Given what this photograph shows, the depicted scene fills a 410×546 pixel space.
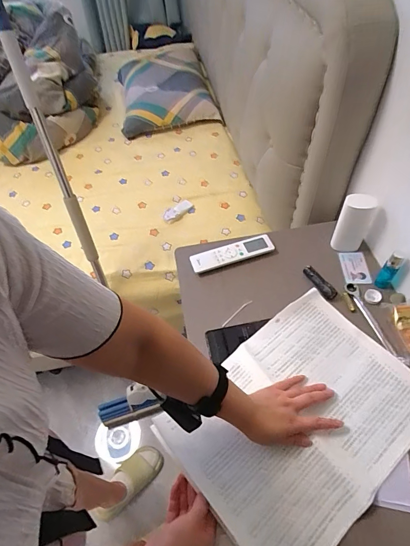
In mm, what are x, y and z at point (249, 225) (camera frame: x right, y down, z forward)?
(148, -157, 1122)

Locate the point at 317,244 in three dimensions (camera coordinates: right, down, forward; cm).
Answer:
(26.0, -6.6, 78.6)

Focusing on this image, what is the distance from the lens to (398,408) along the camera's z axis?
582 mm

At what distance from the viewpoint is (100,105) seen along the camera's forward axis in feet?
4.94

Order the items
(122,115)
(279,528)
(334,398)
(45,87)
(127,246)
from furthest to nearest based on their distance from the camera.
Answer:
(122,115) → (45,87) → (127,246) → (334,398) → (279,528)

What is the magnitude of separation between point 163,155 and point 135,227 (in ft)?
1.16

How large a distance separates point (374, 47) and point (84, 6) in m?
1.73

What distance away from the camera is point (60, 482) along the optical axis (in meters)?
0.42

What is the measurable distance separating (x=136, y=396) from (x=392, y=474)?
0.94 metres

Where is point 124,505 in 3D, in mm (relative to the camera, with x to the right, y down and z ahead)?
(-273, 787, 1146)

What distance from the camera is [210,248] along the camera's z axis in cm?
79.0

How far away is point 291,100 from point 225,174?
0.45 metres

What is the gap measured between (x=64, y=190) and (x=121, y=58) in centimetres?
118.8

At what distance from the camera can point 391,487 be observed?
1.687ft

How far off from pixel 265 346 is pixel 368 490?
267mm

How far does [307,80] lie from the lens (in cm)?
73.6

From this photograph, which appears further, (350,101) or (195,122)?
(195,122)

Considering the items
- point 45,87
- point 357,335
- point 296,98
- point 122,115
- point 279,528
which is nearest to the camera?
point 279,528

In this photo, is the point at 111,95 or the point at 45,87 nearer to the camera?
the point at 45,87

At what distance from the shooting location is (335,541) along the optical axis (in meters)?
0.48

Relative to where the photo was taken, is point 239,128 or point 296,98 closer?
point 296,98

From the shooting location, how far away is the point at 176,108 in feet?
4.42

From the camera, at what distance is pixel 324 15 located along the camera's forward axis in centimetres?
59.9
